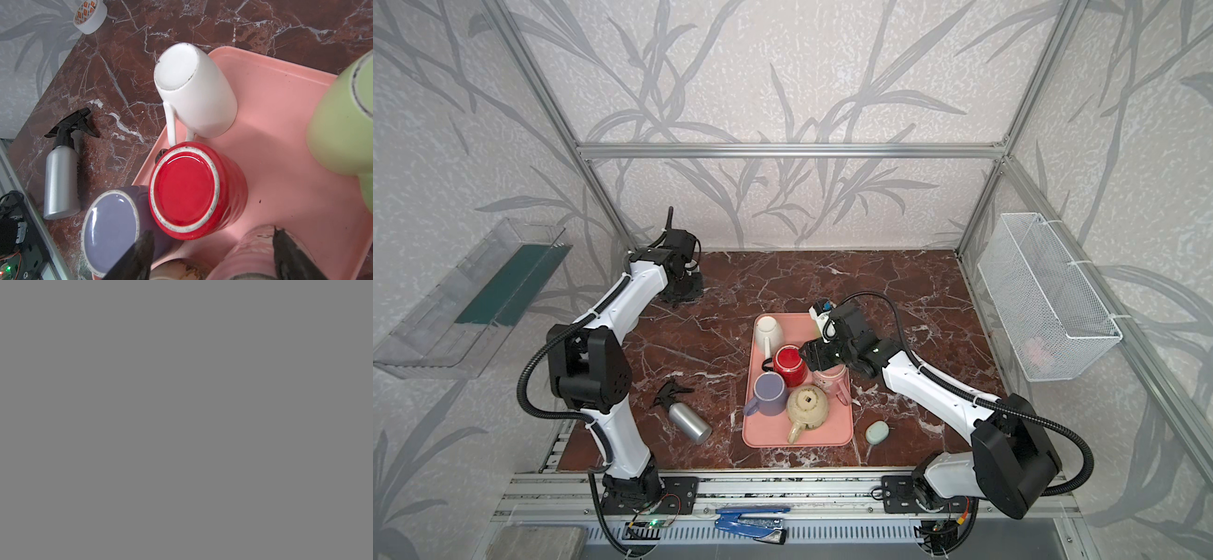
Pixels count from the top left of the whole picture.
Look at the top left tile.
How far must the arm move sideways so the gripper is aligned with the red mug located at (184, 189)? Round it. Use a full sentence.
Compared with the fingertips, the red mug located at (184, 189) sits off to the side by 2 cm to the left.

How far ahead, along the approach direction, is the red mug located at (184, 189) from the gripper fingers? Round it. Use a full sentence.
The axial distance from the jaws to the red mug located at (184, 189) is 6 cm.

